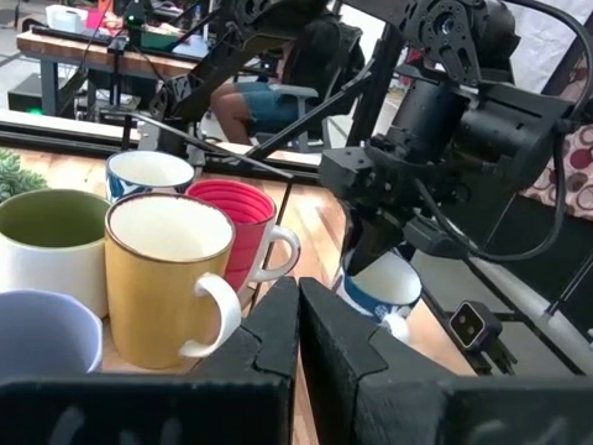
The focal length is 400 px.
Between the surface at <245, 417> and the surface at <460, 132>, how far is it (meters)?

approximately 0.358m

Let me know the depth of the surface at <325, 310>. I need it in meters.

approximately 0.083m

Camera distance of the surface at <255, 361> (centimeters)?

approximately 6.1cm

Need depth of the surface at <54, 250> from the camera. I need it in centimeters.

approximately 27.2cm

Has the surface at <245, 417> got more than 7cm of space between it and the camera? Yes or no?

no

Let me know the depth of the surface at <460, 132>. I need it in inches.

approximately 13.8in

